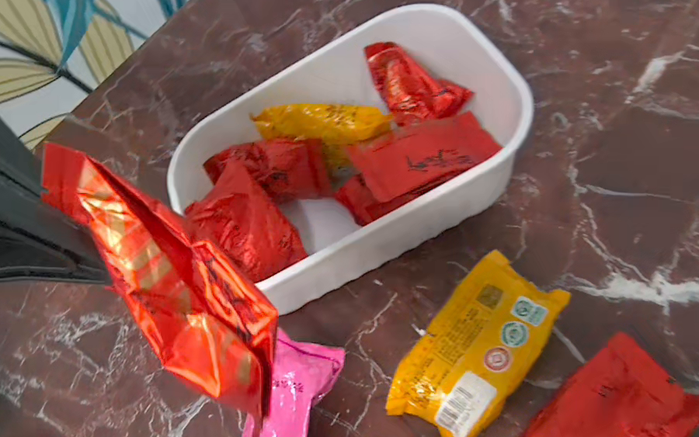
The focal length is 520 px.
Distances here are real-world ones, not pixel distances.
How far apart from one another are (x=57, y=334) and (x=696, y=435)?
460 mm

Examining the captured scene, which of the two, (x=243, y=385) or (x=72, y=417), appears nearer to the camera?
(x=243, y=385)

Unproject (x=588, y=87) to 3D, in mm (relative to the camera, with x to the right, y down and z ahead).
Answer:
(172, -87, 436)

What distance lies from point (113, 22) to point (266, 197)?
413 mm

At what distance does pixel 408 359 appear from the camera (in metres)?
0.322

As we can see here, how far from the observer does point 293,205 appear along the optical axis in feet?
1.428

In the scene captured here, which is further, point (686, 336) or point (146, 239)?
point (686, 336)

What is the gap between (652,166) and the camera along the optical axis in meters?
0.390

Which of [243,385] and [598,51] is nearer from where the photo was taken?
[243,385]

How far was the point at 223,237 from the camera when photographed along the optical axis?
0.387m

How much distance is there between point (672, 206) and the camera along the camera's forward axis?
0.371 m

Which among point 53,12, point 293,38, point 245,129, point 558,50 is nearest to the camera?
point 245,129

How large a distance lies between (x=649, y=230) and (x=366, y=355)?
7.58 inches

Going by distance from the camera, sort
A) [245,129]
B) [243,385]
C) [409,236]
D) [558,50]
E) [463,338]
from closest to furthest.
[243,385], [463,338], [409,236], [245,129], [558,50]

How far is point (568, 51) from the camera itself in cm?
45.8

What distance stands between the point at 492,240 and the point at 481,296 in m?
0.065

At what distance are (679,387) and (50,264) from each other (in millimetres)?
302

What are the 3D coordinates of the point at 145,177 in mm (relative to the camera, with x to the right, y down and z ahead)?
(-203, -37, 499)

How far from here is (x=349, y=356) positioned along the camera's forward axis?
360 millimetres

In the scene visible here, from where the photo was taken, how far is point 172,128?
527mm

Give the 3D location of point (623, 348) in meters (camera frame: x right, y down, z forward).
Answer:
(0.143, 0.067, 0.300)

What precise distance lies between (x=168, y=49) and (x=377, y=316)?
1.319ft

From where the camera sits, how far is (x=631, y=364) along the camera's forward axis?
296mm
